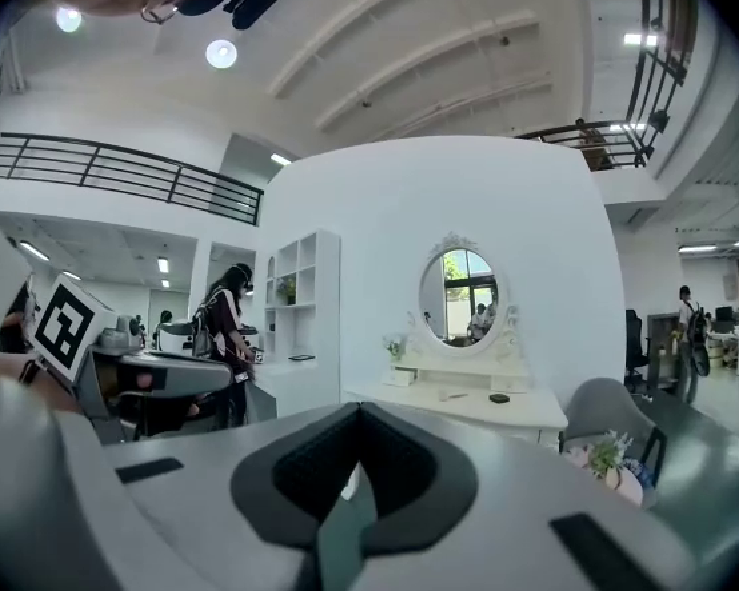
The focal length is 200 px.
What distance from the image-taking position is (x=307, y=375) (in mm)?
1372

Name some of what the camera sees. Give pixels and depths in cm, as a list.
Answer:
- compact (499, 398): 68.3 cm

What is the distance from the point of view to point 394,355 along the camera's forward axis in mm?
1239

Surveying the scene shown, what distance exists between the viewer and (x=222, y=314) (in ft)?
4.036

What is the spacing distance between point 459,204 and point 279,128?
477.3 cm

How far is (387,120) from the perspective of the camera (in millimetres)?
4006

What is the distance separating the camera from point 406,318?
1270mm

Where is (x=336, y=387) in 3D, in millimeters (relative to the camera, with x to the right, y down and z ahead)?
(-268, 767, 1564)

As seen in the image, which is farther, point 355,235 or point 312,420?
point 355,235

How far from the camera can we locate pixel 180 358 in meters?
0.139

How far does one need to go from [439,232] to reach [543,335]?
31.71 inches

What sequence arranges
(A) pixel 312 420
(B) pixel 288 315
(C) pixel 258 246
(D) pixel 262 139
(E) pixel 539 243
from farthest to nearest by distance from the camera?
(D) pixel 262 139, (C) pixel 258 246, (B) pixel 288 315, (E) pixel 539 243, (A) pixel 312 420

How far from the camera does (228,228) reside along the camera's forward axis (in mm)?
2704

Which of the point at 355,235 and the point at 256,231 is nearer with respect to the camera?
the point at 355,235

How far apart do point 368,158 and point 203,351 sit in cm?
208.7

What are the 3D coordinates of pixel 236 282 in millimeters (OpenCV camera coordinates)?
(-1071, -114, 1437)

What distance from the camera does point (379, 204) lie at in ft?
4.940

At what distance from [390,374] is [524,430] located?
671 mm
